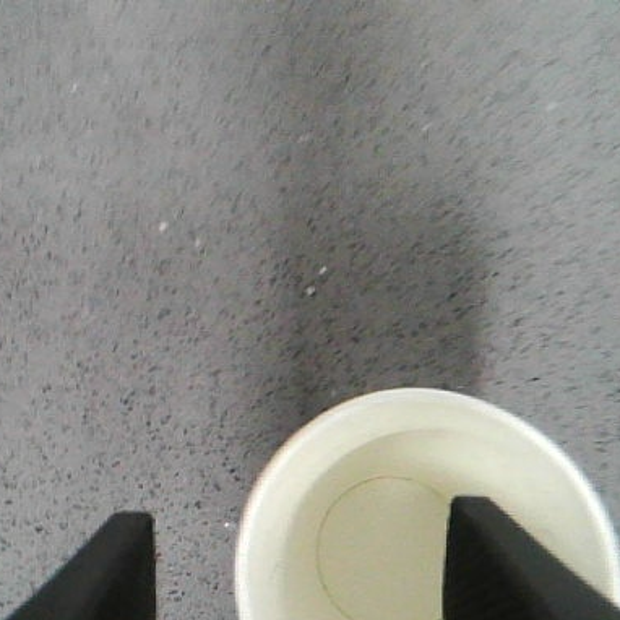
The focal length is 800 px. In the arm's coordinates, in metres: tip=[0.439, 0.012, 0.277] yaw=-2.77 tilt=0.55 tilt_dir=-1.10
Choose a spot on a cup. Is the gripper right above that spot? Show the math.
Cup: at (344, 518)
Where the gripper would land: (314, 518)
Error right in the image ~ 0.010 m
Error up in the image ~ -0.001 m
Image right, in the arm's axes = (cos(yaw), sin(yaw)) = (cos(-2.77), sin(-2.77)) = (-0.932, -0.363)
Image up, in the arm's axes = (-sin(yaw), cos(yaw)) = (0.363, -0.932)
Move = error right * image right + error up * image up = 0.010 * (-0.932, -0.363) + (-0.001) * (0.363, -0.932) = (-0.010, -0.003) m
New position = tip + move = (0.439, 0.012) + (-0.010, -0.003) = (0.429, 0.009) m
Length of the move = sqrt((-0.010)**2 + (-0.003)**2) = 0.010 m
Lined up (within 0.02 m)? 0.010 < 0.02, so yes
